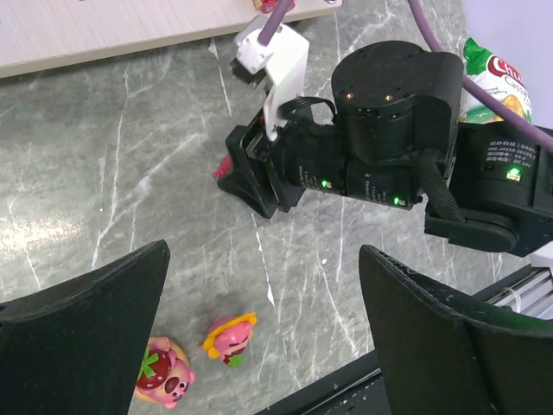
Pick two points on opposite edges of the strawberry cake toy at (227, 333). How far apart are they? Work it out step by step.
Actual span ≈ 3.8 cm
Edges: (210, 327), (248, 342)
Span in the image = √((248 - 210)² + (342 - 327)²) = 41 px
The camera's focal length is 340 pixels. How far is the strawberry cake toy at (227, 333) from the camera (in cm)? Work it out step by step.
Depth = focal length × actual span / span in the image = 340 × 3.8 / 41 = 31.5 cm
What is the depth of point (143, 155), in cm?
34.7
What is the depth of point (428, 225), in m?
0.23
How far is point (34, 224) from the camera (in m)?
0.29
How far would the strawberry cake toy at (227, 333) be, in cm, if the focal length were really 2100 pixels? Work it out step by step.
Depth = focal length × actual span / span in the image = 2100 × 3.8 / 41 = 194.6 cm
